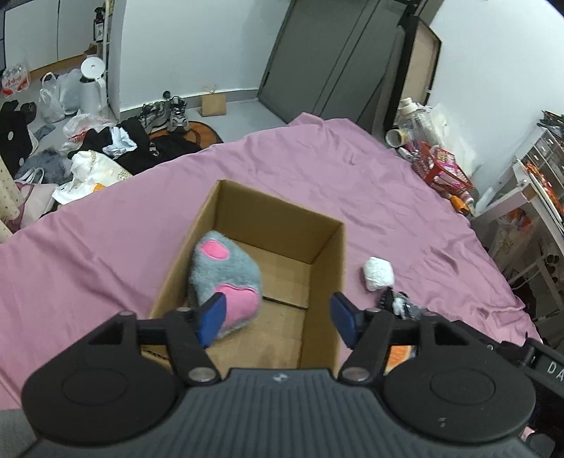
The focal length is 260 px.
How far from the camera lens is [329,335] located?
225 mm

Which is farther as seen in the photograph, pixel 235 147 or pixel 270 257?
pixel 235 147

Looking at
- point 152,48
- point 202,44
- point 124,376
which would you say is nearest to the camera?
point 124,376

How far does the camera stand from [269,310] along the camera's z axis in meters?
0.30

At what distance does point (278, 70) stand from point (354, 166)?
47.52 inches

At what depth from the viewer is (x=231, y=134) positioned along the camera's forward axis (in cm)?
125.0

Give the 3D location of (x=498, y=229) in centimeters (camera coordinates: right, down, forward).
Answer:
(84.4, -2.1, 75.2)

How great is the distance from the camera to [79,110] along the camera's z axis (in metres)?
0.89

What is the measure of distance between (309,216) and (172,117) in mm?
1084

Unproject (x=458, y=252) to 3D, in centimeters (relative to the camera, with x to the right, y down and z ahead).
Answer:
(38.6, 3.9, 47.0)

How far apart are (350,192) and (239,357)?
13.79 inches

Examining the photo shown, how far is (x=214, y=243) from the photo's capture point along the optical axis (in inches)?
9.47

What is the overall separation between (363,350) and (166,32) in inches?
51.82

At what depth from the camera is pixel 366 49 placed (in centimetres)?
95.5

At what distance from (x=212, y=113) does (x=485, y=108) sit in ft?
4.34

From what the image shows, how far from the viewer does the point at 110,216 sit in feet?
0.98

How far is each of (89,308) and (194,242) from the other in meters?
0.15

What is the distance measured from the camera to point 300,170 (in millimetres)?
467

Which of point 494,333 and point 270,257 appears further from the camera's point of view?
point 494,333

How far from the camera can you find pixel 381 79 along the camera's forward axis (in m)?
0.98

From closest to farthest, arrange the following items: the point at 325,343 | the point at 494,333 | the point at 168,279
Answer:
the point at 168,279, the point at 325,343, the point at 494,333

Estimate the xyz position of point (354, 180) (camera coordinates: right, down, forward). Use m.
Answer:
(0.147, -0.107, 0.497)

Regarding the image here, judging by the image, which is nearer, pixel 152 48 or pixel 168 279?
pixel 168 279
